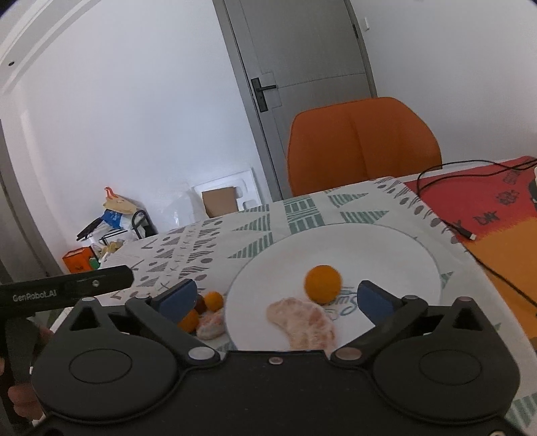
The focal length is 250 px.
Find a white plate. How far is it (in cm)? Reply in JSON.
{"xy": [385, 256], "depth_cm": 25.2}
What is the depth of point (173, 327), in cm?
6.8
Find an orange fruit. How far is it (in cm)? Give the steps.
Location: (323, 280)
Edge pixels: (307, 295), (338, 272)
Size in pixels = √((338 − 307)² + (295 − 272)²) = 39 px
Actual size ≈ 3.8 cm
Depth = focal length × actual size / size in pixels = 250 × 3.8 / 39 = 24.4 cm
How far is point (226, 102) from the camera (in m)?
1.483
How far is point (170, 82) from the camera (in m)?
1.404
